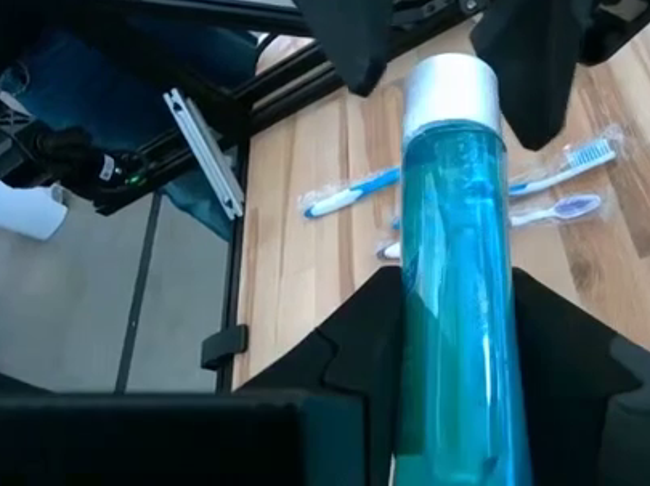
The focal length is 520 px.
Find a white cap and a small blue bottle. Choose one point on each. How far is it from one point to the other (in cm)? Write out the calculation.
White cap: at (451, 82), depth: about 11.0 cm
Small blue bottle: at (461, 440), depth: about 7.4 cm
Offset in the image plane: about 5.9 cm
Depth offset = 11.0 - 7.4 = 3.6 cm
Straight-line distance = sqrt(offset in the image plane^2 + depth offset^2) = sqrt(5.9^2 + 3.6^2) = 6.9 cm
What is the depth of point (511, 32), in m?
0.14
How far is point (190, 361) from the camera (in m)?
1.72
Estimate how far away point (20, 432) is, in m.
0.04
